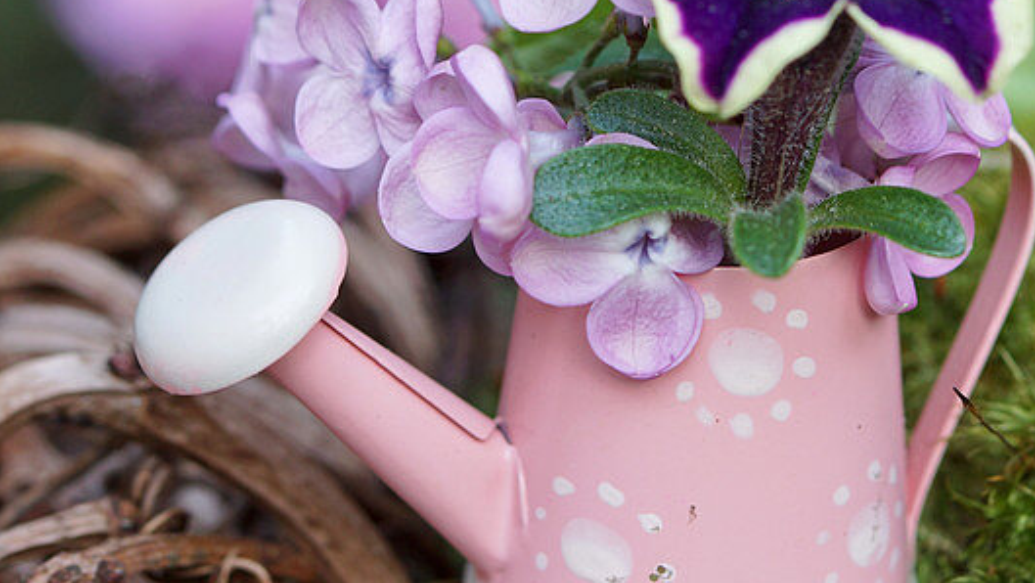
So how long's the lilac floret located at (x=468, y=159)?
Answer:
0.019 metres.
